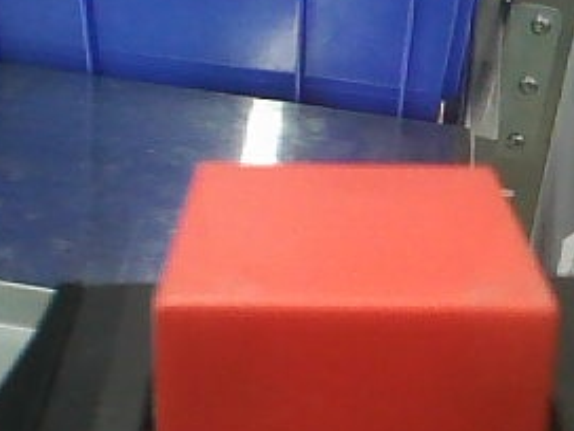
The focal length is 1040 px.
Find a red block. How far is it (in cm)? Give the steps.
Position in the image: (355, 315)
Edges: (157, 387), (549, 387)
Size in the image = 549 − 157 = 392 px
Physical size ≈ 3.2 cm
Distance = focal length × physical size ÷ size in the image = 1040 × 3.2 ÷ 392 = 8.5 cm
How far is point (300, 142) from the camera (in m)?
0.602
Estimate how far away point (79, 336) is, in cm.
9.9
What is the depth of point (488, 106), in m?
0.674
